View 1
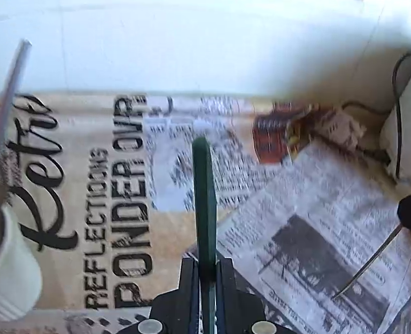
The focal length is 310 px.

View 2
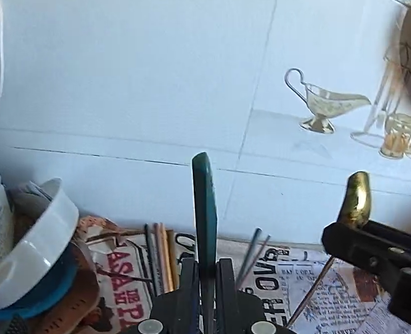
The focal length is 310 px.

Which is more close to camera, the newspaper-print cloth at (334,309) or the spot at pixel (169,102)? The spot at pixel (169,102).
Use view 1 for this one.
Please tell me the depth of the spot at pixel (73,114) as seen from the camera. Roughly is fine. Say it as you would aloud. Thirty-nine centimetres.
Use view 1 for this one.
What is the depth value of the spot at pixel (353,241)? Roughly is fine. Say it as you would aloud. Thirty-five centimetres.
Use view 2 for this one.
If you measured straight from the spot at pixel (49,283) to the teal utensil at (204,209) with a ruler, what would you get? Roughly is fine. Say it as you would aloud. Thirty-two centimetres.
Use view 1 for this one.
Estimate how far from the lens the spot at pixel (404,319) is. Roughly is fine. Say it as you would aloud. Twenty-eight centimetres.
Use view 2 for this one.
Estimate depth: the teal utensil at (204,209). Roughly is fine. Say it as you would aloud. Thirteen centimetres.
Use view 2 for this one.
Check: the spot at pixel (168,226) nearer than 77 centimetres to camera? Yes.
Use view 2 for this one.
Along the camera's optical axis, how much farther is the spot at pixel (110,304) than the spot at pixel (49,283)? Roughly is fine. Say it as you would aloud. Five centimetres.
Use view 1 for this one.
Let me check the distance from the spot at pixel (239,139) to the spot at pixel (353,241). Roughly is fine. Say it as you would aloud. Twenty-two centimetres.
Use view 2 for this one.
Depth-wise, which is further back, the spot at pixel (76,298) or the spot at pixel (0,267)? The spot at pixel (76,298).
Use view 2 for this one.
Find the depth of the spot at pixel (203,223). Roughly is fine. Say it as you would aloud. Thirteen centimetres.
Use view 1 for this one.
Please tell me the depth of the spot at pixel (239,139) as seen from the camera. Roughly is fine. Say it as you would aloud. Forty-five centimetres.
